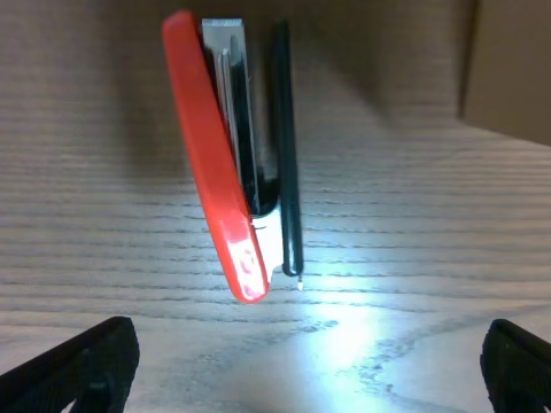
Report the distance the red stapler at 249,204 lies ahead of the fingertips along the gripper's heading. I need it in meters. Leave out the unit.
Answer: 0.050
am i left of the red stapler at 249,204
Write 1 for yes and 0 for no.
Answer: 0
